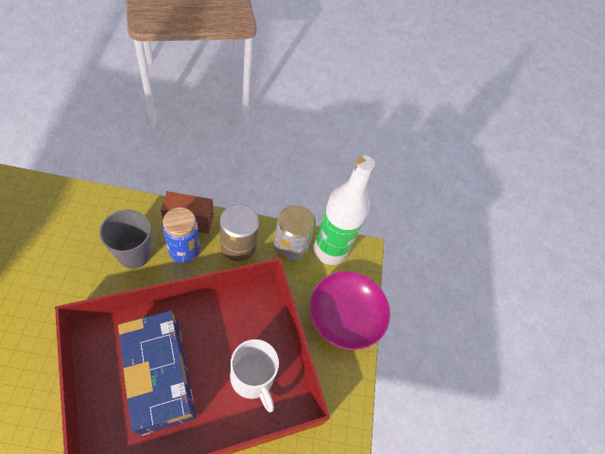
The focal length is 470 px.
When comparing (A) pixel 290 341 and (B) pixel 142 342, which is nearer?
(B) pixel 142 342

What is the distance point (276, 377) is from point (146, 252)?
13.39 inches

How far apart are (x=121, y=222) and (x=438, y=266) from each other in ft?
4.176

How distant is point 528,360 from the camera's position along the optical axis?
5.485ft

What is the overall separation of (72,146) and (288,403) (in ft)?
4.900

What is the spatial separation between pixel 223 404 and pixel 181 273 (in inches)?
10.47

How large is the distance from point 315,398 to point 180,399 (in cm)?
23.3

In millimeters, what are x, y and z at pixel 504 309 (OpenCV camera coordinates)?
(755, 310, 1761)

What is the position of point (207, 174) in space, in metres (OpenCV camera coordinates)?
(-0.380, -0.210, 1.883)

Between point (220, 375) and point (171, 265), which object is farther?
point (171, 265)

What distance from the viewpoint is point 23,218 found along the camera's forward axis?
95.3 centimetres

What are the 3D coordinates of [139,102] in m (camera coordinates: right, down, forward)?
(-0.700, -0.534, 2.021)

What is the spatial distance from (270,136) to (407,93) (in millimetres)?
743

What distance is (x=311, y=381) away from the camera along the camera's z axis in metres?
0.831

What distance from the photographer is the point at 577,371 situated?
66.04 inches

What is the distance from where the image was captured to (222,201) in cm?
182.8

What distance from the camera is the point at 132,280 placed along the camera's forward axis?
919 millimetres

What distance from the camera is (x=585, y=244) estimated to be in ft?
6.456

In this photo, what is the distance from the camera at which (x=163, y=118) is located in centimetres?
199.4

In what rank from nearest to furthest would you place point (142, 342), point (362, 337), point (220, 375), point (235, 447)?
point (235, 447) → point (142, 342) → point (220, 375) → point (362, 337)

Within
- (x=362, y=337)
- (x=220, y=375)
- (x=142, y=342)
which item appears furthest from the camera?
(x=362, y=337)

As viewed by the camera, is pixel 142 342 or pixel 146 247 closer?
pixel 142 342

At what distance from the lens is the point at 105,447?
0.767 meters
